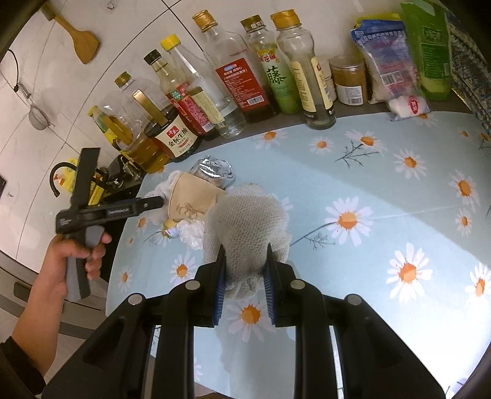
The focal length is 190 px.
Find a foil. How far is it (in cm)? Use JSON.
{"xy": [214, 169], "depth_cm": 27.9}
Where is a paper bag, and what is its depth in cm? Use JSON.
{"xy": [190, 199], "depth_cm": 24.4}
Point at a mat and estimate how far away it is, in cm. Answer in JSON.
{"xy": [383, 190], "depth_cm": 18.8}
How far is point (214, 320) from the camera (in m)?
0.07
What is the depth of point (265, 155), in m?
0.31
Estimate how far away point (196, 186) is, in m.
0.25
